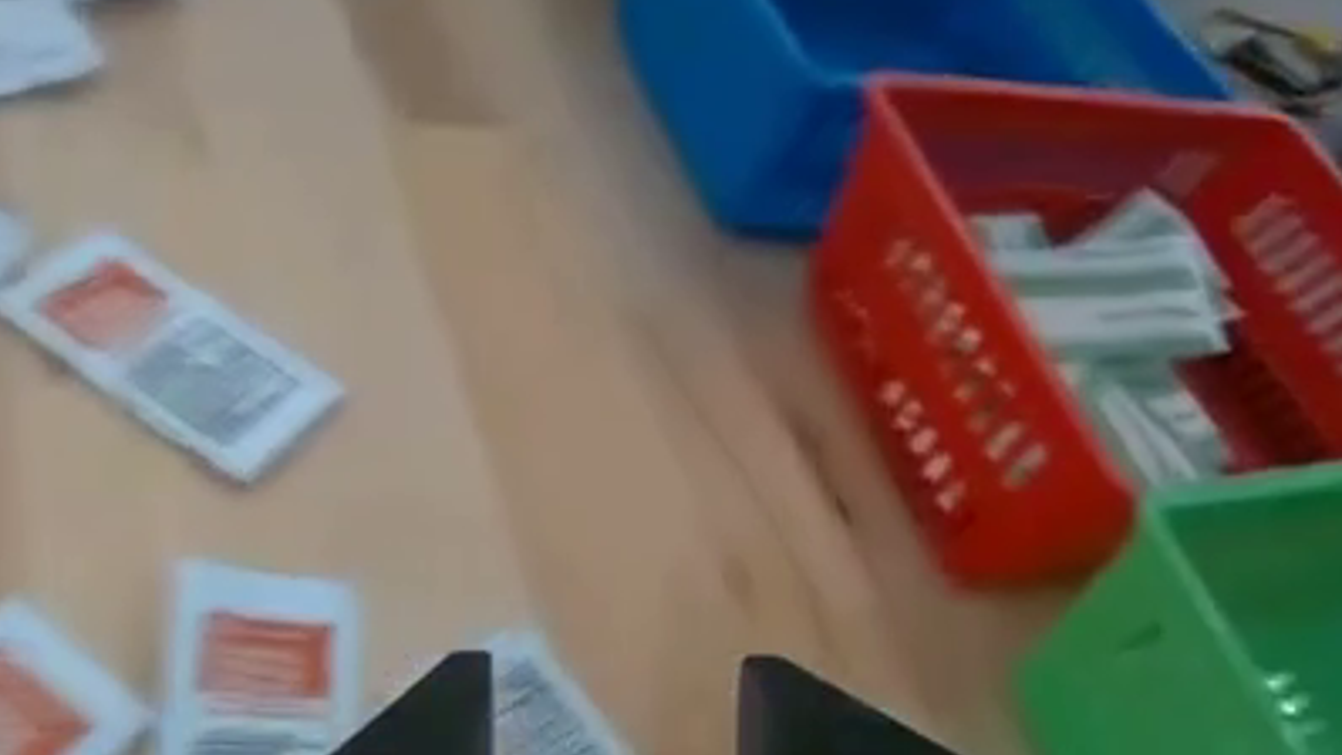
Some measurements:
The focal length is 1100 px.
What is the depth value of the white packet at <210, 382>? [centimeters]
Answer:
roughly 21.4 centimeters
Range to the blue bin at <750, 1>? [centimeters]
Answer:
roughly 25.0 centimeters
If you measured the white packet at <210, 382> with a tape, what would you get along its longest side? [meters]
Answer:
roughly 0.063 meters
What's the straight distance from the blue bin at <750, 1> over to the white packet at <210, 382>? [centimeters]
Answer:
roughly 14.9 centimeters
